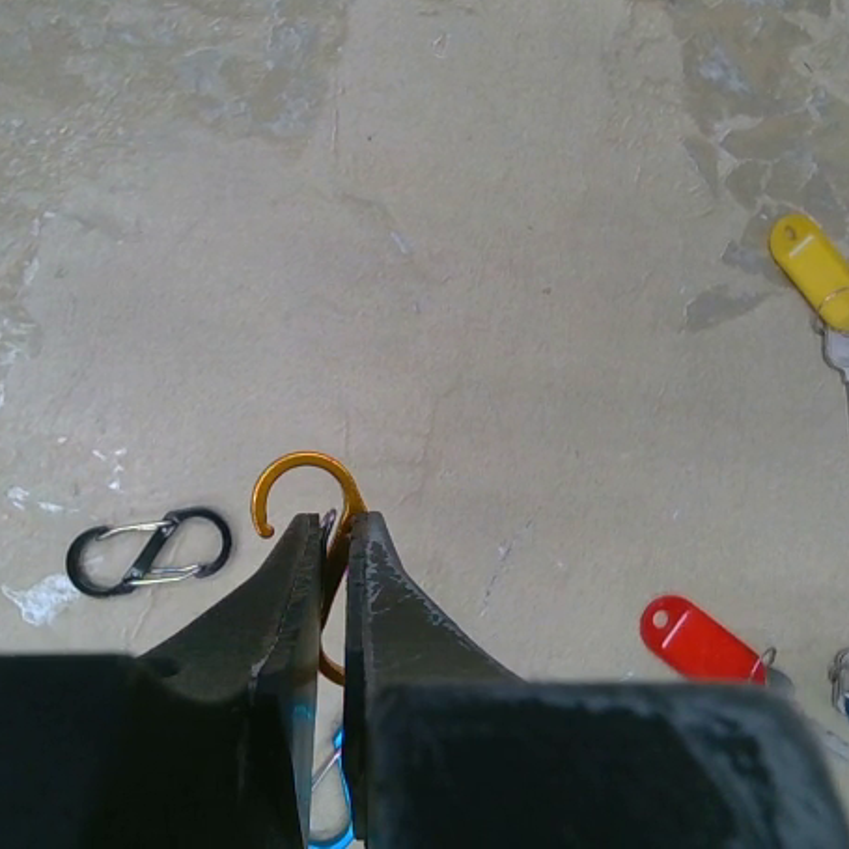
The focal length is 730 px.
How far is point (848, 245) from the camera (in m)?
0.27
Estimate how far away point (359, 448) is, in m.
0.24
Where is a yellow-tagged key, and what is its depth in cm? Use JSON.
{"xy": [805, 252], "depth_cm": 26.2}
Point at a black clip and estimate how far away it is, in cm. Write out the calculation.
Pixel: (140, 573)
Endpoints: (68, 569), (230, 535)
Span in pixels = sqrt((230 - 68)**2 + (569 - 535)**2) = 166 px
Real span ~ 5.1 cm
Depth = focal length * real span / span in pixels = 730 * 5.1 / 166 = 22.4 cm
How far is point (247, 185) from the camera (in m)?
0.24
